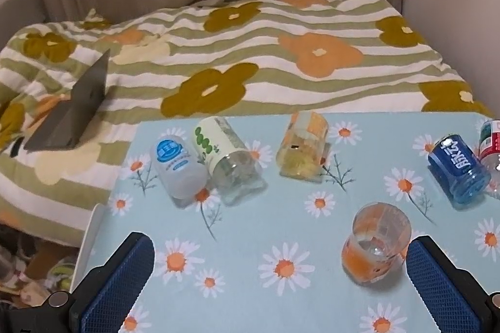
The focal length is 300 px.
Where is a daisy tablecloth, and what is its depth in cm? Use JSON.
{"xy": [284, 320], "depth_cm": 28.9}
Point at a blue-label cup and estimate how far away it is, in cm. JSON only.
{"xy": [459, 166], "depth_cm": 35.9}
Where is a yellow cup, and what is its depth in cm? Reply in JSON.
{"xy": [303, 144], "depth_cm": 38.7}
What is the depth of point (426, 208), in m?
0.38
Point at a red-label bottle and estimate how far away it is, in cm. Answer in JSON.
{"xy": [498, 154], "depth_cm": 36.7}
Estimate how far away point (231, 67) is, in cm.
93.2
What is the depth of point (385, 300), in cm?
29.8
